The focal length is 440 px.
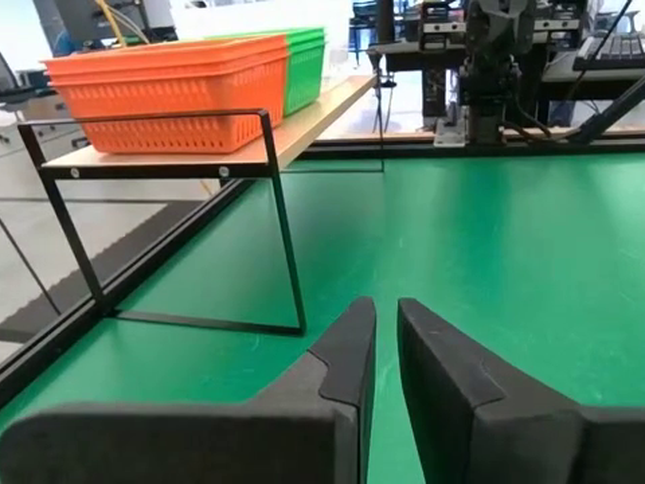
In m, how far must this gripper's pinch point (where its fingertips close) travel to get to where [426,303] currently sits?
0.289

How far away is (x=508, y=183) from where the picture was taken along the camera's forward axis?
0.603m

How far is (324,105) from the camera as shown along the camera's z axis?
454mm

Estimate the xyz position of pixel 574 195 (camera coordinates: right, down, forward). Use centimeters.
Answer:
(32.3, -6.0, 54.0)

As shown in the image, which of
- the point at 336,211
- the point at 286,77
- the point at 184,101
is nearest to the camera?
the point at 184,101

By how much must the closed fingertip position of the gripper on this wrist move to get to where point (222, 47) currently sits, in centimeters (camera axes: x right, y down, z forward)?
(-8.2, -15.0, 18.6)

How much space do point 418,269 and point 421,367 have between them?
36.3cm

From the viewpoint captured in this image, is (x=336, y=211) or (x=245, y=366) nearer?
(x=245, y=366)

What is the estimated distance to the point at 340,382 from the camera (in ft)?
0.211

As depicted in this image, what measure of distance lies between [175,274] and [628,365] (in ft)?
1.415

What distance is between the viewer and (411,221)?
1.753 feet

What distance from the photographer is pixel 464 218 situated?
52.3 cm

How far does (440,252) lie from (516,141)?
356 mm

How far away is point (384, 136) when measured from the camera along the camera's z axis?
2.698 feet

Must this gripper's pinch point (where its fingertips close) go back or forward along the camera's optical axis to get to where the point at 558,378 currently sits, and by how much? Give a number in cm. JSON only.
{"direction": "forward", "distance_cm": 17.9}

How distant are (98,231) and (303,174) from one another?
2.418m

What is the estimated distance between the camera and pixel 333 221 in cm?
56.4

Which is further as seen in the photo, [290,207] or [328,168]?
[328,168]

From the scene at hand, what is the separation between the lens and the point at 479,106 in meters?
0.682

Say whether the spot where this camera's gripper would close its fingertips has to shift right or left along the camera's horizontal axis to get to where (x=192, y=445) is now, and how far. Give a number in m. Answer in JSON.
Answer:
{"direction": "left", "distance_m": 0.026}

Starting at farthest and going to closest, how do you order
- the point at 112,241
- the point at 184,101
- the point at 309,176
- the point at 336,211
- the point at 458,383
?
the point at 112,241 > the point at 309,176 > the point at 336,211 > the point at 184,101 > the point at 458,383

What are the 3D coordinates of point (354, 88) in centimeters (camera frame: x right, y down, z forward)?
(4.0, -19.1, 53.9)

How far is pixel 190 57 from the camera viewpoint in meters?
0.297

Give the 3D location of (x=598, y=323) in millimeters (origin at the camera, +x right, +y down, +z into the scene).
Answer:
(218, 64, 330)

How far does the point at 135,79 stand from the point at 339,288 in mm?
245

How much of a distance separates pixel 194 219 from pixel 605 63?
89.0cm

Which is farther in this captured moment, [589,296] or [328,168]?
[328,168]
